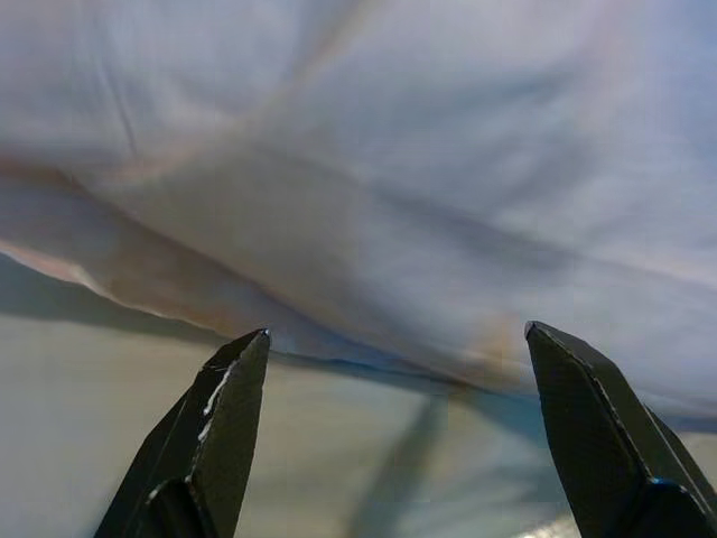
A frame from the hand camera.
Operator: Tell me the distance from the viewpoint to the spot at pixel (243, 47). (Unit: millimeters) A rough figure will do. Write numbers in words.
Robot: One hundred millimetres
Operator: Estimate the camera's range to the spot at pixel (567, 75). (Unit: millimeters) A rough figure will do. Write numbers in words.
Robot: Ninety-six millimetres
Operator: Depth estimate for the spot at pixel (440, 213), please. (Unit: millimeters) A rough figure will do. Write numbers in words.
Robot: One hundred nine millimetres
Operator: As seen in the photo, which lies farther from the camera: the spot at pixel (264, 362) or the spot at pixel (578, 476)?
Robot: The spot at pixel (264, 362)
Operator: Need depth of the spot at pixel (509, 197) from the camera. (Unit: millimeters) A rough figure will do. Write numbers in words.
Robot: One hundred eleven millimetres
